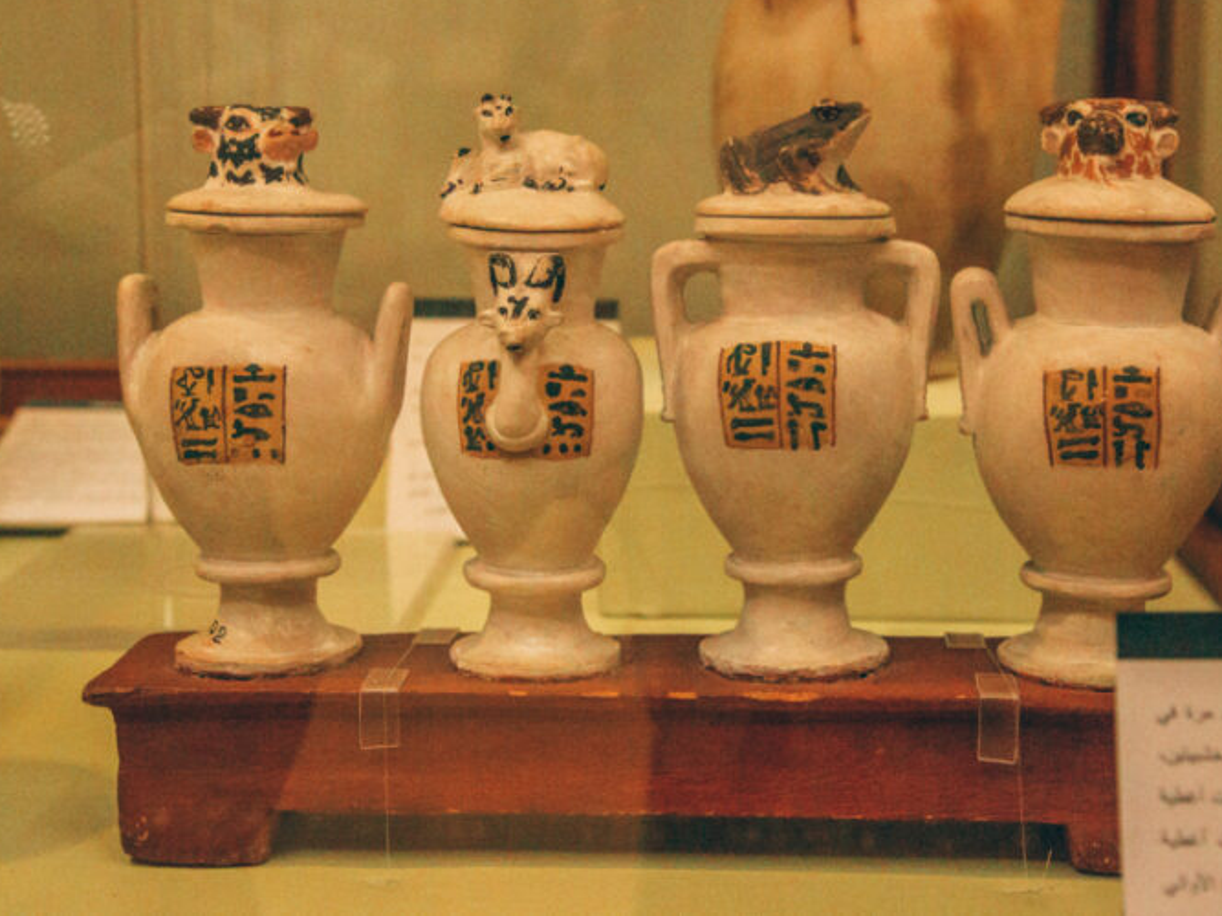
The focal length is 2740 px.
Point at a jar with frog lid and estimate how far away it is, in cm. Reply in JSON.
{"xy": [794, 387], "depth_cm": 118.3}
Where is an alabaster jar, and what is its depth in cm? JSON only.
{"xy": [1105, 381], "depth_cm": 117.4}
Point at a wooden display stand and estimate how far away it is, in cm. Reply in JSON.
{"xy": [603, 746], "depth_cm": 118.7}
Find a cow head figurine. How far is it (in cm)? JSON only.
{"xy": [1109, 138], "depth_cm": 118.7}
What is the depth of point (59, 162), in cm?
173.1
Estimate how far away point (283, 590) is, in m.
1.225
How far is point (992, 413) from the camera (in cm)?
120.3
